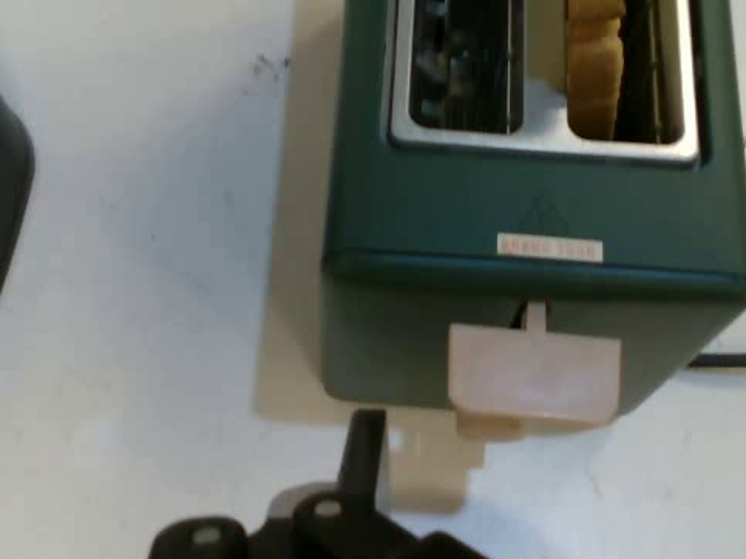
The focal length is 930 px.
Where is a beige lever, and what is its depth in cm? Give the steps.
Position in the image: (532, 376)
Opposite edges: (448, 355), (620, 371)
Apparent size = sqrt((620 - 448)**2 + (371 - 355)**2) = 173 px
Actual size ~ 5.0 cm
Depth = focal length * actual size / apparent size = 930 * 5.0 / 173 = 26.9 cm
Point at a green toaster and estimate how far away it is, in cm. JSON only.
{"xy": [544, 232], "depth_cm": 26.7}
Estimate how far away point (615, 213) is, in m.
0.270
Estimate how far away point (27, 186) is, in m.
0.433
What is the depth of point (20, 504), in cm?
38.5
